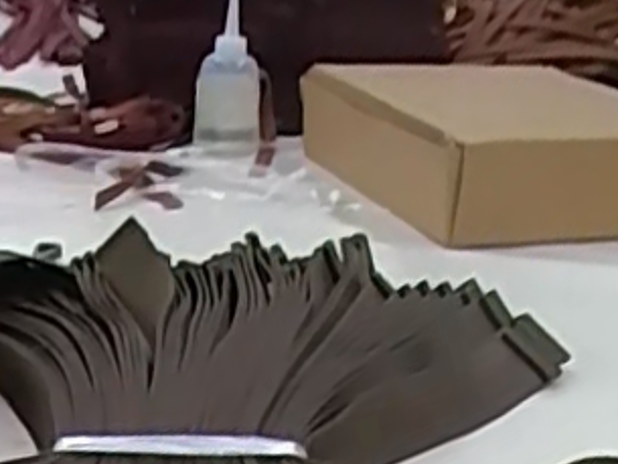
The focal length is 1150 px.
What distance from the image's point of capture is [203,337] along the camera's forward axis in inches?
22.70

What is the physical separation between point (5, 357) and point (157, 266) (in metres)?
0.131

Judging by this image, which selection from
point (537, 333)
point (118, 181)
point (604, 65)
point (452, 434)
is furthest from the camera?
point (604, 65)

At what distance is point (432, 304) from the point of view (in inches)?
25.65

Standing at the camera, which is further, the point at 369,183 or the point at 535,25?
the point at 535,25

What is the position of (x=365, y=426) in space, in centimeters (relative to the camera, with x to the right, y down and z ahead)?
(2.5, 8.8, 51.6)

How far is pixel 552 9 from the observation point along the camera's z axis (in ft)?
4.676

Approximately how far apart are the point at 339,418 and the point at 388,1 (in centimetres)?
69.3

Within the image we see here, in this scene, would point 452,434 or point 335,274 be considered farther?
point 335,274

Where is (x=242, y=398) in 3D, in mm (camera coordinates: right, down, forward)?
(-29, 73, 499)

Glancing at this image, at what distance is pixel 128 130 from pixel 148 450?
0.670 meters

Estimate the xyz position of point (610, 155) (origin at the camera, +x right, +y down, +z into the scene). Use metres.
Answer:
(0.222, -0.057, 0.866)

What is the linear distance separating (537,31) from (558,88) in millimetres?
278

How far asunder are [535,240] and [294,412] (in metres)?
0.422

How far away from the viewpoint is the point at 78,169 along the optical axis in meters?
0.995

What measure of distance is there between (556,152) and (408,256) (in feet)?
0.461

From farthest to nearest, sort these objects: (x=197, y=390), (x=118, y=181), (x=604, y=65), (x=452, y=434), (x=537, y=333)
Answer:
(x=604, y=65), (x=118, y=181), (x=537, y=333), (x=452, y=434), (x=197, y=390)

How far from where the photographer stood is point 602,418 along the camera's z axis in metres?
0.606

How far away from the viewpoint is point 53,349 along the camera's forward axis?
21.14 inches

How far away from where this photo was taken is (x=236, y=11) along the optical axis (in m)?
1.045

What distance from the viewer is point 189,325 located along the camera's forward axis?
0.582 meters

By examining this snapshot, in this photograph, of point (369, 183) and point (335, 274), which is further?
point (369, 183)

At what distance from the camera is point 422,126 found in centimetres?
109.4
